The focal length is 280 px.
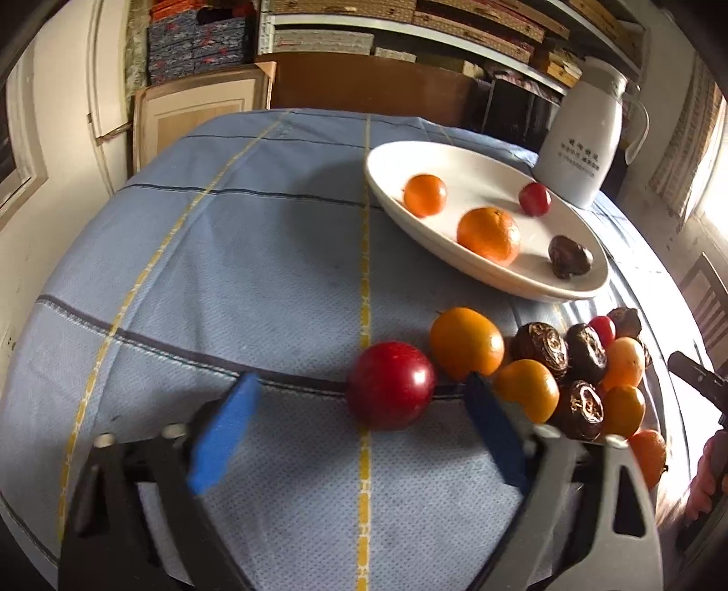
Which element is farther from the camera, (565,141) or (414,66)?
(414,66)

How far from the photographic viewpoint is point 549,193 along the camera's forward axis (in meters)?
0.28

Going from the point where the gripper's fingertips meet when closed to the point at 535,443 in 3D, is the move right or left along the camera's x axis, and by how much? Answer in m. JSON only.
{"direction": "right", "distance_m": 0.051}

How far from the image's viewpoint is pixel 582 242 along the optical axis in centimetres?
22.7

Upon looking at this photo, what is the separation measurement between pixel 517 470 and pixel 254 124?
0.52 m

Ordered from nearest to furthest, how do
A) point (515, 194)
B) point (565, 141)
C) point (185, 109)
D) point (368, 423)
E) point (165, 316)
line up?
point (368, 423)
point (165, 316)
point (515, 194)
point (565, 141)
point (185, 109)

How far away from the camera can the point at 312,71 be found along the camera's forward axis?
0.79 metres

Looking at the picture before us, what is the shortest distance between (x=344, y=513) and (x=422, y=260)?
0.547ft

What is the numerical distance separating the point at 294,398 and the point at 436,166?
0.29 meters

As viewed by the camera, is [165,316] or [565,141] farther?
[565,141]

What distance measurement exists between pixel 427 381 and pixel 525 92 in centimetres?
125.9

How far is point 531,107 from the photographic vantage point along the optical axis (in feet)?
2.60

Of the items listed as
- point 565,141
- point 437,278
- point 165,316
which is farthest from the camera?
point 565,141

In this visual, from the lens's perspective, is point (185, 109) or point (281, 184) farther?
point (185, 109)

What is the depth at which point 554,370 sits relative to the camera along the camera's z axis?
5.04 inches

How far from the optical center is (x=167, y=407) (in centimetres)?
10.6

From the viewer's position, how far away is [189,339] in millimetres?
132

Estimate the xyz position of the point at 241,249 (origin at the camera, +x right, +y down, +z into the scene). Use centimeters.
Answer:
(-8.3, -3.5, 18.2)

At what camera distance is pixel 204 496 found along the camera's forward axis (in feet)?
0.28

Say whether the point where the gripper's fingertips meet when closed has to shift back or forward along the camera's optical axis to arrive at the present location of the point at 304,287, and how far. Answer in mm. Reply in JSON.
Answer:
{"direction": "forward", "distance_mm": 37}

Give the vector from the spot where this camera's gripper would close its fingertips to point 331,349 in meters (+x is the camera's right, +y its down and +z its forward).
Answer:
(-0.015, -0.009, 0.012)

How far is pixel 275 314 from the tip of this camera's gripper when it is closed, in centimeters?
5.9

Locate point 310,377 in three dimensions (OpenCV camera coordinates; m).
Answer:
(-0.025, 0.038, 0.131)

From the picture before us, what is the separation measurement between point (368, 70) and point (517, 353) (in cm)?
112.5

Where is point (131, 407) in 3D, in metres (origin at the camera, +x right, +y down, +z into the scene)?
(-0.118, 0.056, 0.100)

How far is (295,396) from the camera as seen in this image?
12.4cm

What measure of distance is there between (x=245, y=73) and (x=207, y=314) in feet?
3.60
